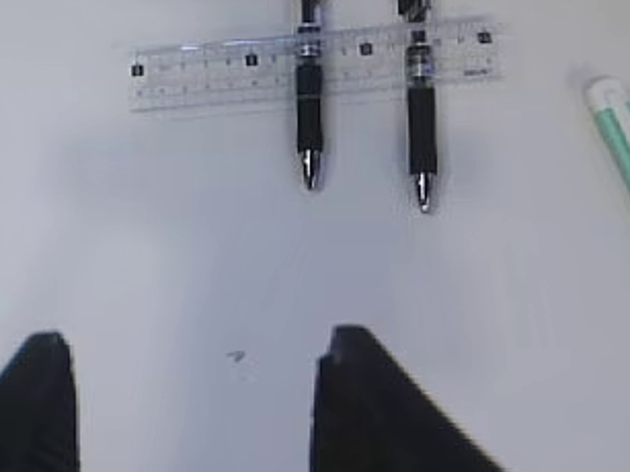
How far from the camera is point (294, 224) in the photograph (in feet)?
1.415

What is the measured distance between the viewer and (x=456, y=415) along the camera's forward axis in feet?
1.377

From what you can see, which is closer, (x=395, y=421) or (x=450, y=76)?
(x=395, y=421)

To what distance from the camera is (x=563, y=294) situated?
0.429m

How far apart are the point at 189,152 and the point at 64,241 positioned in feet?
0.218

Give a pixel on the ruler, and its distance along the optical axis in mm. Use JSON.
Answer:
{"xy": [310, 64], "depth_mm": 434}

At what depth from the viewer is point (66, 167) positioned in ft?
1.424

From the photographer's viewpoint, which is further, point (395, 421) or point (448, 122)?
point (448, 122)

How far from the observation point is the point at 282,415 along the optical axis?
417 millimetres

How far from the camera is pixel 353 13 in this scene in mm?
451

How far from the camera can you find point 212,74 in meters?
0.437

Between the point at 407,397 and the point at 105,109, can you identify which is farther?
the point at 105,109

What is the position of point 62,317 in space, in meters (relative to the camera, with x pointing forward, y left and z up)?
(0.422, 0.107, -0.035)

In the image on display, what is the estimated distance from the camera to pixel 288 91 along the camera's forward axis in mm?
438

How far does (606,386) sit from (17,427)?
14.28 inches

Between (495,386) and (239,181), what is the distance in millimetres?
133

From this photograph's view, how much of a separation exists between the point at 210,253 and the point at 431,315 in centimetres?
9.5

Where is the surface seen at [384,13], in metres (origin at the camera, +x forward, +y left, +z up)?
(0.451, -0.031, 0.100)
